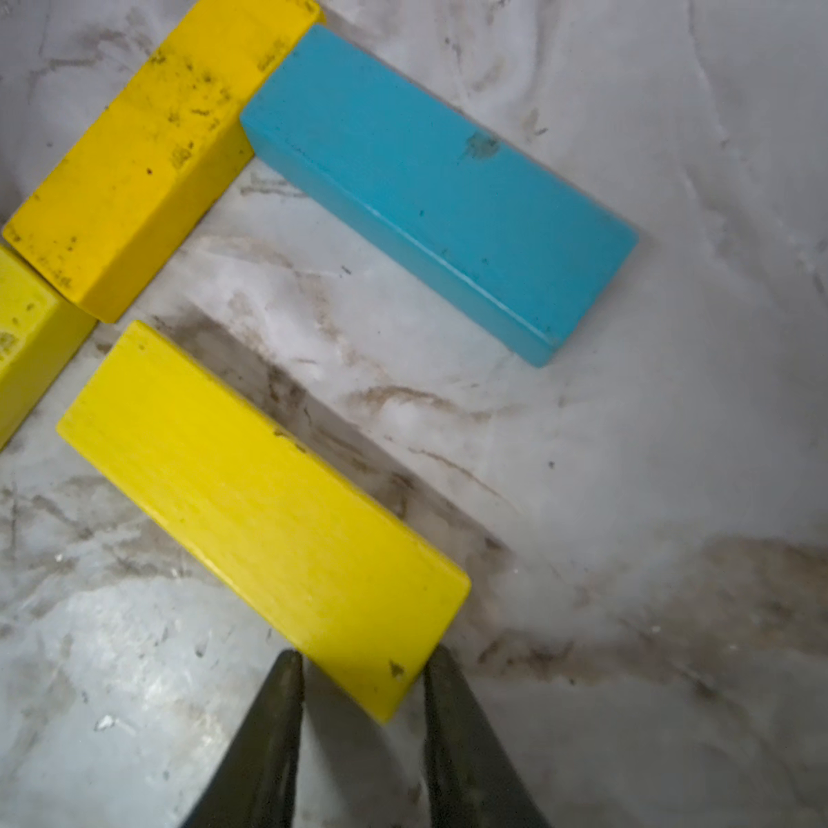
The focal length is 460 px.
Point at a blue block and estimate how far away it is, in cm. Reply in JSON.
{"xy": [477, 219], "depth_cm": 9.8}
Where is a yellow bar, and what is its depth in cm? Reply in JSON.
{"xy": [114, 211], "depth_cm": 10.9}
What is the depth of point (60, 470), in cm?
11.5
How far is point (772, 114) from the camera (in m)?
0.109
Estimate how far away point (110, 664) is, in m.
0.106
